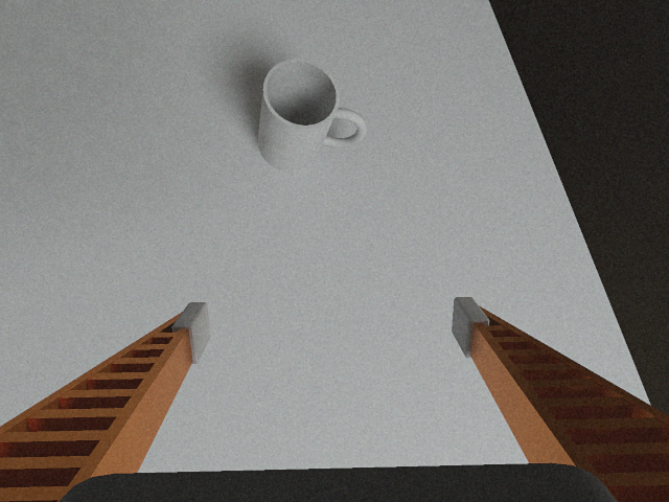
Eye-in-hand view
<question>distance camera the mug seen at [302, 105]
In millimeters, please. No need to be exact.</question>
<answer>Roughly 453 mm.</answer>
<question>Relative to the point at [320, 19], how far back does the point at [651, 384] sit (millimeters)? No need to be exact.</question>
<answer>Roughly 223 mm.</answer>
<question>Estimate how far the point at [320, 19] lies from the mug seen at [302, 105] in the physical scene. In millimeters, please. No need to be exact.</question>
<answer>Roughly 138 mm.</answer>
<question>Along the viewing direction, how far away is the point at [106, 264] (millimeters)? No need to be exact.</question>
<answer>Roughly 409 mm.</answer>
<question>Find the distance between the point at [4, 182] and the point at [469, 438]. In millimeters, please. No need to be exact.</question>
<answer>Roughly 509 mm.</answer>
